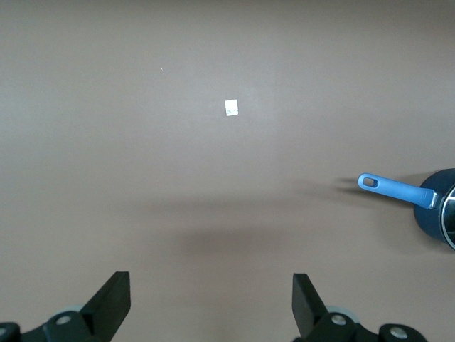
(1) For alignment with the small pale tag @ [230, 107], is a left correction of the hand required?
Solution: No
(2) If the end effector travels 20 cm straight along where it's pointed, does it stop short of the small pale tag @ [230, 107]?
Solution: Yes
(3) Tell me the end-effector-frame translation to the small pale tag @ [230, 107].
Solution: 1.2 cm to the right / 16.2 cm up / 41.8 cm forward
